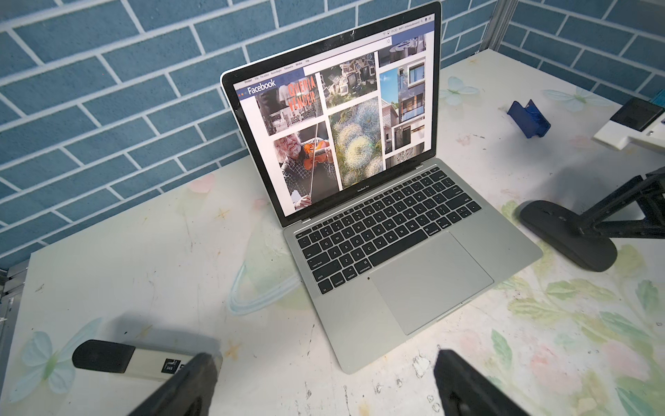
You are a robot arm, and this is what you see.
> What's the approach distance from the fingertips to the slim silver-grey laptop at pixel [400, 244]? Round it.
About 23 cm.
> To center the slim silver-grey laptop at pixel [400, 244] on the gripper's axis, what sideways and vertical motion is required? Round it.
Right: 11 cm; down: 9 cm.
